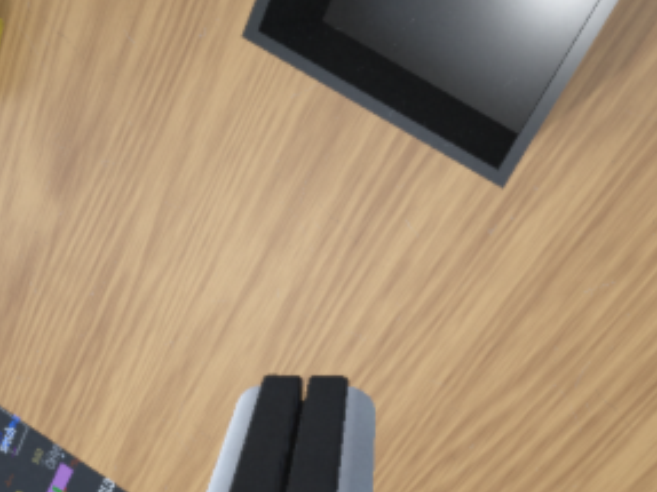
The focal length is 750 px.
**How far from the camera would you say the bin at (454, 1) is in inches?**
15.0

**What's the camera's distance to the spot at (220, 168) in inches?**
18.1

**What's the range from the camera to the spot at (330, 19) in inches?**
15.9

